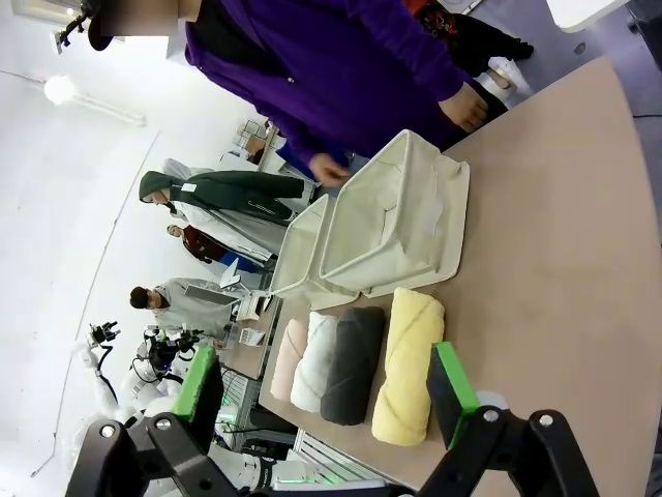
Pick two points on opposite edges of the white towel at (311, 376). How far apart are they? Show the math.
True size ~ 20.4 cm
Endpoints: (304, 409), (324, 316)
Size in pixels = sqrt((324 - 304)**2 + (409 - 316)**2) = 95 px
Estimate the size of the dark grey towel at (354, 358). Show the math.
True size ~ 21.2 cm
Endpoints: (340, 423), (365, 308)
Size in pixels = sqrt((365 - 340)**2 + (423 - 308)**2) = 118 px
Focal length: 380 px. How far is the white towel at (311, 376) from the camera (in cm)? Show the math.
Distance from the camera = focal length * true size / size in pixels = 380 * 20.4 / 95 = 81.6 cm
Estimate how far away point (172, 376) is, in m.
1.106
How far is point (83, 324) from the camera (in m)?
4.387
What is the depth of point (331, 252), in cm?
78.1
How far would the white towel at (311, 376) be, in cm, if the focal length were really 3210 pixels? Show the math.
Distance from the camera = focal length * true size / size in pixels = 3210 * 20.4 / 95 = 689.3 cm
